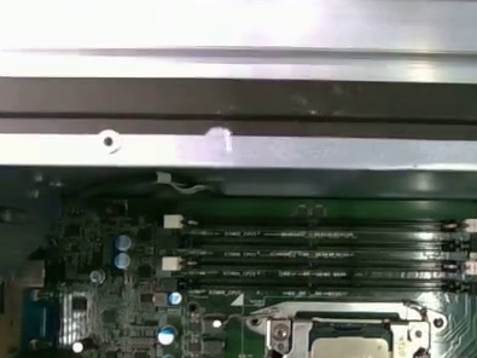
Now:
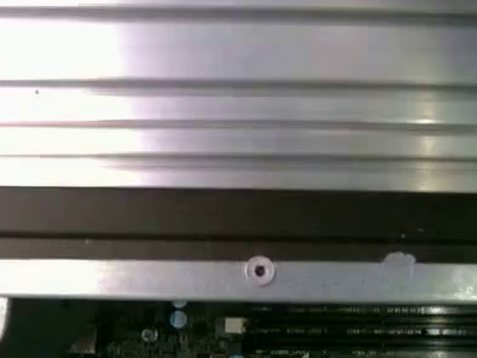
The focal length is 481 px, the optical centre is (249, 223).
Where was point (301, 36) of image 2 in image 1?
[243, 7]
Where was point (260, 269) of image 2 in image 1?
[108, 140]
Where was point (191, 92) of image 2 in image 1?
[142, 59]
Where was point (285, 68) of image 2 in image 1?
[229, 36]
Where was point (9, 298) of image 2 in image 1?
out of view
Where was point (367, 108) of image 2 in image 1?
[305, 73]
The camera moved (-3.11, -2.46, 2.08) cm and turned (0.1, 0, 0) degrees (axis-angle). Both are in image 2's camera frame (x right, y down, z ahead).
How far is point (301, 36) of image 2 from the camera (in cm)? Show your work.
In image 1: (243, 7)
Lens distortion: small
With the camera's turn undone = (243, 7) rotated by (-0.1, 0, 0) degrees = (243, 8)
Parallax in x = 243 - 301 = -58 px
Pixels from centre = 243 - 249 = -6 px
Depth = (focal length × move right - pixels from centre × move ahead) / parallax = (481 × (-3.11) - (-6) × 2.08) / (-58) = (-1495.91 - (-12.48)) / (-58) = -1483.43 / (-58) = 25.6 cm
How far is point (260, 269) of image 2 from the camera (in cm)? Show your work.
In image 1: (108, 140)
Lens distortion: small
With the camera's turn undone = (108, 140) rotated by (-0.1, 0, 0) degrees = (108, 141)
Parallax in x = 108 - 260 = -152 px
Pixels from centre = 108 - 249 = -141 px
Depth = (focal length × move right - pixels from centre × move ahead) / parallax = (481 × (-3.11) - (-141) × 2.08) / (-152) = (-1495.91 - (-293.28)) / (-152) = -1202.63 / (-152) = 7.9 cm
